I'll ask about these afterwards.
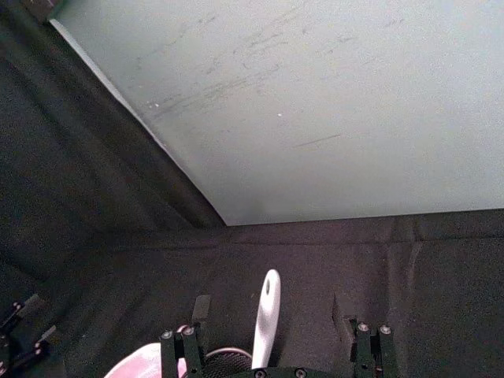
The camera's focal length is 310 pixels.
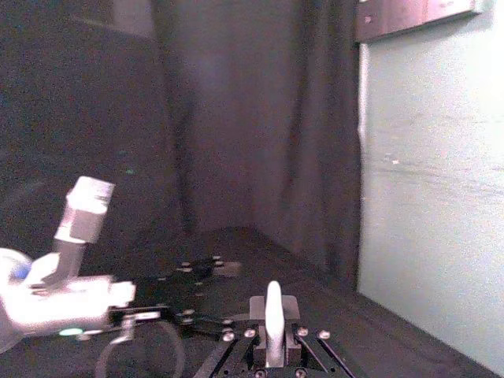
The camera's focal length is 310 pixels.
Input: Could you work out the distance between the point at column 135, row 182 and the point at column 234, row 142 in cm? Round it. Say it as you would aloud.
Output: Twenty-seven centimetres
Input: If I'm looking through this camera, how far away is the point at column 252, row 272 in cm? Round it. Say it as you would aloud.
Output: Sixty-three centimetres
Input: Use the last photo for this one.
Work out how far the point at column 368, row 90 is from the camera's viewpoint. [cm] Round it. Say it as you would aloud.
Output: Eighty-one centimetres
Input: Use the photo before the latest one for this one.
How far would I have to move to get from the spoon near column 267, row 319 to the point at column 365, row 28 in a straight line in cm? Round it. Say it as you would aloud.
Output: Fifty-two centimetres
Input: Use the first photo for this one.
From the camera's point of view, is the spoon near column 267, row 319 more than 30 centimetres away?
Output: No
